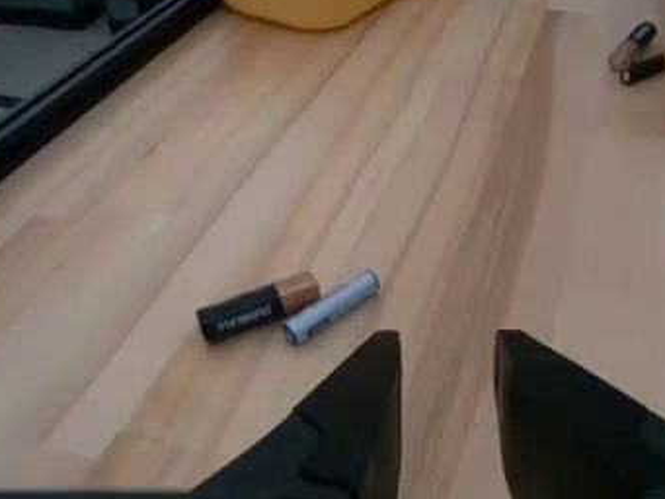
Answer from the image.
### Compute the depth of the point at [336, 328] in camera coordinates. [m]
approx. 0.251 m

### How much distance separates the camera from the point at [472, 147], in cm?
approx. 33.1 cm

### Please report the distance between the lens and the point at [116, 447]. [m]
approx. 0.223 m

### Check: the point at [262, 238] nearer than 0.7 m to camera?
yep

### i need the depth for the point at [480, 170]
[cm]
approx. 31.5 cm

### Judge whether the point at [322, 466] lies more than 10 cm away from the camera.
nope

